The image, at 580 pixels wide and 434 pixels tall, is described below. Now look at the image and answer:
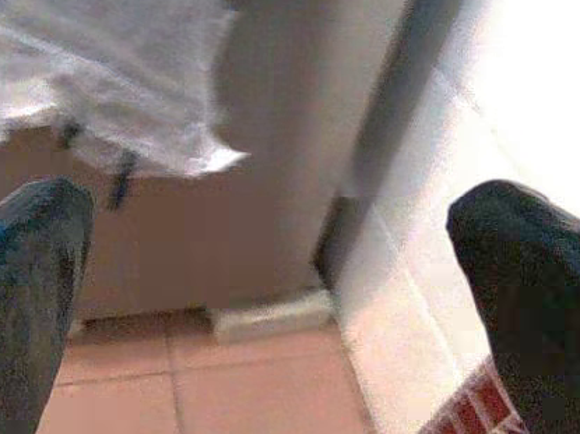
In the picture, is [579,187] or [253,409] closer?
[579,187]

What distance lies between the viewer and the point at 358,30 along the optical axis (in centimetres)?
55.8

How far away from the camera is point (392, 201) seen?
794 mm

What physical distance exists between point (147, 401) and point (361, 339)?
0.34m

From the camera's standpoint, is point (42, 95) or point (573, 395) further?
point (42, 95)

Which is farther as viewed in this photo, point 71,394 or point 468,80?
point 71,394

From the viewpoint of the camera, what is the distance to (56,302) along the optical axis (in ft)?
0.28

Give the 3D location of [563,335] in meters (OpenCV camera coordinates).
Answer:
(0.035, 0.015, 0.078)

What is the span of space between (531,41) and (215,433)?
0.63m

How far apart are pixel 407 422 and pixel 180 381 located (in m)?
0.32

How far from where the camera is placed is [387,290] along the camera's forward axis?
83.0 centimetres

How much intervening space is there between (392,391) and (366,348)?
7.7 centimetres

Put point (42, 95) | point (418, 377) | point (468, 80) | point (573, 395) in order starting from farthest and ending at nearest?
point (418, 377)
point (468, 80)
point (42, 95)
point (573, 395)

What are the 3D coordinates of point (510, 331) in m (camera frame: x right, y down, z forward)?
(0.033, 0.017, 0.091)

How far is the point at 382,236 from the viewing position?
2.720 ft

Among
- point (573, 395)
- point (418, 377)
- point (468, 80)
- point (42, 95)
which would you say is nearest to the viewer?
point (573, 395)

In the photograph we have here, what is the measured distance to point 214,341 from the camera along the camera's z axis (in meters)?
0.88

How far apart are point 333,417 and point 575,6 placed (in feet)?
2.03

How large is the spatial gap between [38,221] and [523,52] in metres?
0.57

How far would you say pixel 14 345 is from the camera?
68 millimetres

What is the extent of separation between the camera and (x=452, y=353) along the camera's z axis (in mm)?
698

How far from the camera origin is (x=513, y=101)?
1.875 feet

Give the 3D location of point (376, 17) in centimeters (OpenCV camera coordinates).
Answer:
(8.5, -19.9, 55.4)
